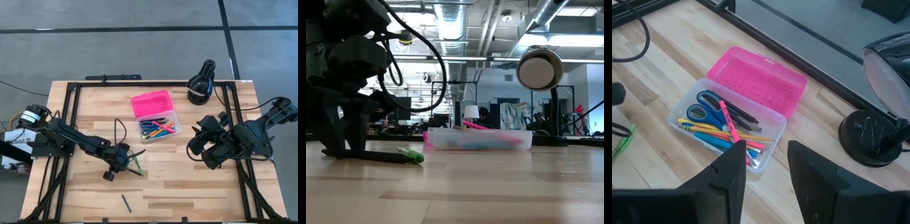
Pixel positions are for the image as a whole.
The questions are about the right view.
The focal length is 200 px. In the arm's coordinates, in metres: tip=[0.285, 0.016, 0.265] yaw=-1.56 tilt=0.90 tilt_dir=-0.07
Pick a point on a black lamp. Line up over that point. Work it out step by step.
Black lamp: pixel (897, 93)
Spot straight below the gripper: (739, 206)
Offset right in the picture ≈ 0.161 m
Offset up in the picture ≈ 0.093 m
Picture right, in the arm's axes = (cos(yaw), sin(yaw)) = (cos(-1.56), sin(-1.56)) = (0.011, -1.000)
Picture up, in the arm's axes = (-sin(yaw), cos(yaw)) = (1.000, 0.011)
Move = offset right × picture right + offset up × picture up = 0.161 × (0.011, -1.000) + 0.093 × (1.000, 0.011) = (0.095, -0.160) m
New position = tip + move = (0.285, 0.016) + (0.095, -0.160) = (0.380, -0.144) m
Length of the move = √(0.095² + (-0.160)²) = 0.186 m
Lined up already (within 0.02 m)? 0.186 ≥ 0.02, so no
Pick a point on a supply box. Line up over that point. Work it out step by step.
Supply box: pixel (735, 130)
Spot straight below the gripper: (739, 206)
Offset right in the picture ≈ -0.013 m
Offset up in the picture ≈ 0.137 m
Picture right, in the arm's axes = (cos(yaw), sin(yaw)) = (cos(-1.56), sin(-1.56)) = (0.011, -1.000)
Picture up, in the arm's axes = (-sin(yaw), cos(yaw)) = (1.000, 0.011)
Move = offset right × picture right + offset up × picture up = -0.013 × (0.011, -1.000) + 0.137 × (1.000, 0.011) = (0.137, 0.015) m
New position = tip + move = (0.285, 0.016) + (0.137, 0.015) = (0.422, 0.031) m
Length of the move = √(0.137² + 0.015²) = 0.138 m
Lined up already (within 0.02 m)? 0.138 ≥ 0.02, so no
